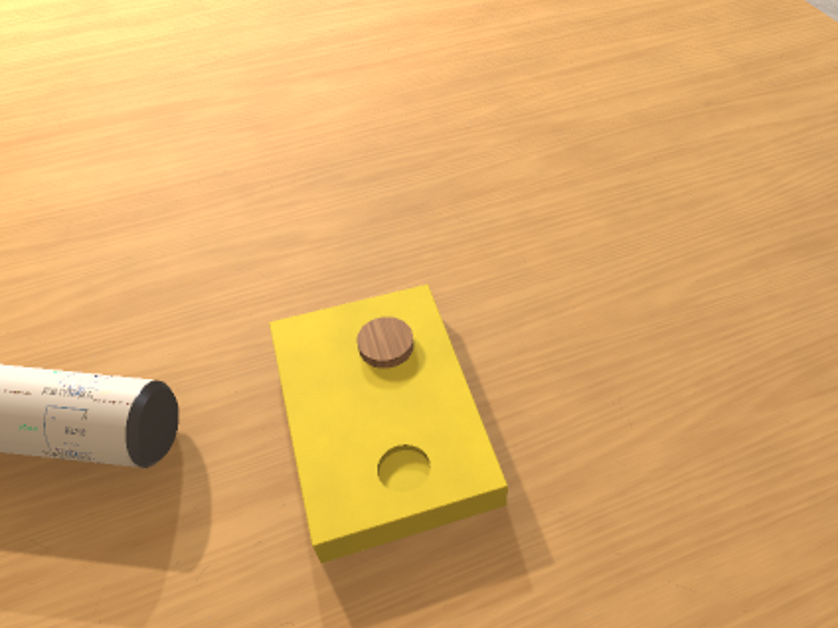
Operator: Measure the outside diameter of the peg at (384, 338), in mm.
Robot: 36
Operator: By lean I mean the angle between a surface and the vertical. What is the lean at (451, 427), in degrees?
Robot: 90
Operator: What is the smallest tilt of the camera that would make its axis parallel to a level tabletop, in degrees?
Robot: 49
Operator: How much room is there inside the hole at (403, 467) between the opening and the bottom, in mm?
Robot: 7
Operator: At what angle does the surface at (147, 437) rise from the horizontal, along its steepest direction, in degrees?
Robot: 89
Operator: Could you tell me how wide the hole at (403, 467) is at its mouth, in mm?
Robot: 31
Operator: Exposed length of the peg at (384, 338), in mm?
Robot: 9
